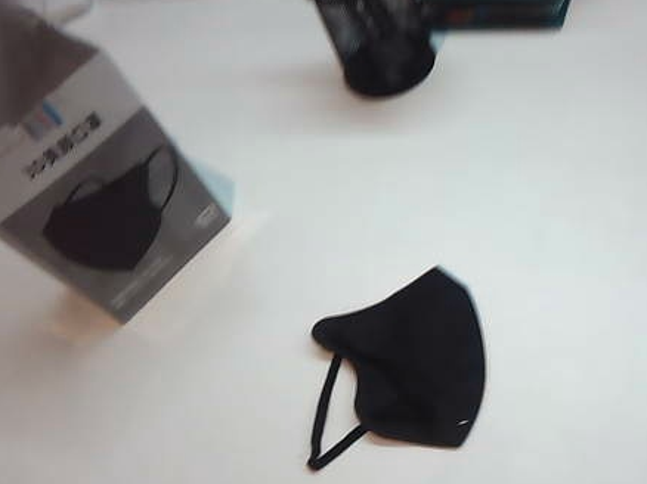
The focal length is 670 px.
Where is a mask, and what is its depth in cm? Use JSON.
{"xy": [417, 360], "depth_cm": 42.5}
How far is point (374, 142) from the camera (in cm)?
54.4
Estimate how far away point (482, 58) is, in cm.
56.3
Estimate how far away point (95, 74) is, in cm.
40.8
